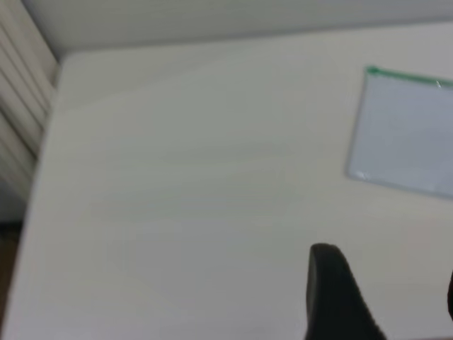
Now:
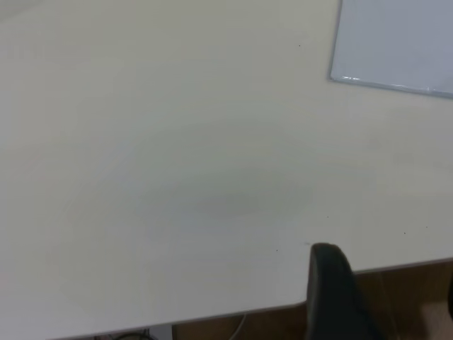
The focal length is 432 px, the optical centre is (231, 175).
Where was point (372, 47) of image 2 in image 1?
[384, 147]
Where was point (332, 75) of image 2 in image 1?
[349, 171]
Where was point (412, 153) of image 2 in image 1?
[413, 245]
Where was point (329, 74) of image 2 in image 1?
[346, 169]
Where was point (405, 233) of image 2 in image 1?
[403, 316]
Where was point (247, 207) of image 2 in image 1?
[271, 283]
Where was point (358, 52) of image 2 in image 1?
[371, 151]
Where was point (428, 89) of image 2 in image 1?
[430, 189]
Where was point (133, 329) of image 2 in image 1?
out of view
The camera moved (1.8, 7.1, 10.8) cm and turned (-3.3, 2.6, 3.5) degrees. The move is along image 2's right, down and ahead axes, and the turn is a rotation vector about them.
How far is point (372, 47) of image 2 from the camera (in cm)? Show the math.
Match in image 1: (384, 147)
Lens distortion: small
Corrected for the turn = (384, 147) rotated by (3.3, -2.6, -3.5) degrees = (360, 114)
Parallax in y = 114 - 47 = 67 px
Pixels from centre = 114 - 175 = -61 px
Depth = (focal length * move down - pixels from centre * move ahead) / parallax = (432 * 7.1 - (-61) * 10.8) / 67 = (3067.2 - (-658.8)) / 67 = 3726 / 67 = 55.6 cm
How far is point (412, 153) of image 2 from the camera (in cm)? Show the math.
Match in image 1: (413, 245)
Lens distortion: small
Corrected for the turn = (413, 245) rotated by (3.3, -2.6, -3.5) degrees = (392, 208)
Parallax in y = 208 - 153 = 55 px
Pixels from centre = 208 - 175 = 33 px
Depth = (focal length * move down - pixels from centre * move ahead) / parallax = (432 * 7.1 - 33 * 10.8) / 55 = (3067.2 - 356.4) / 55 = 2710.8 / 55 = 49.3 cm
